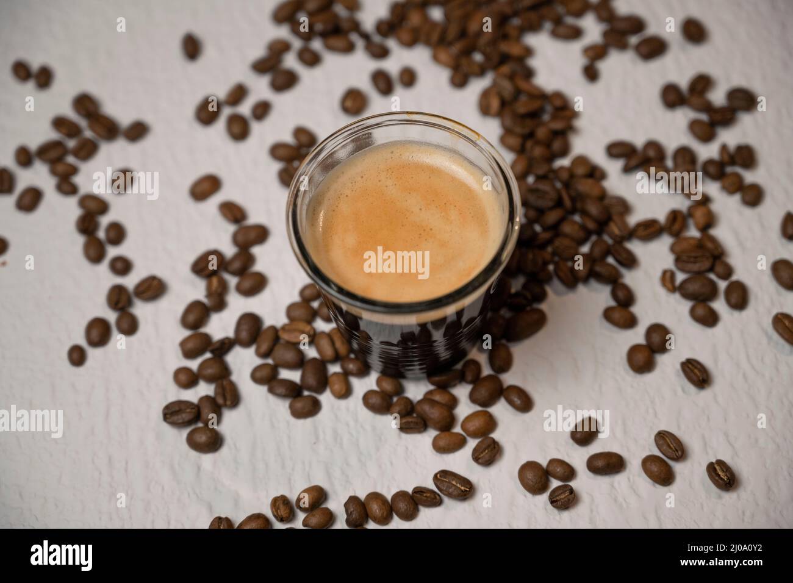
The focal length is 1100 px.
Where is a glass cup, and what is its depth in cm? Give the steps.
Pixel: (407, 321)
Edge pixels: (393, 113), (417, 375)
Apparent span = √((417 - 393)² + (375 - 113)²) = 263 px
Actual span ≈ 7.4 cm
Distance = focal length · actual span / apparent span = 1100 · 7.4 / 263 = 31.0 cm
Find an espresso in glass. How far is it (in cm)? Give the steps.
Pixel: (406, 235)
Edge pixels: (394, 114), (418, 374)
Apparent span = √((418 - 394)² + (374 - 114)²) = 261 px
Actual span ≈ 7.4 cm
Distance = focal length · actual span / apparent span = 1100 · 7.4 / 261 = 31.2 cm
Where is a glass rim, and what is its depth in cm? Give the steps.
Pixel: (419, 305)
Edge pixels: (286, 224), (520, 203)
Apparent span = √((520 - 286)² + (224 - 203)²) = 235 px
Actual span ≈ 6.3 cm
Distance = focal length · actual span / apparent span = 1100 · 6.3 / 235 = 29.5 cm
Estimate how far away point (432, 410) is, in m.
0.337
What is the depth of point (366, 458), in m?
0.340
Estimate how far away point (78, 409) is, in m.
0.349
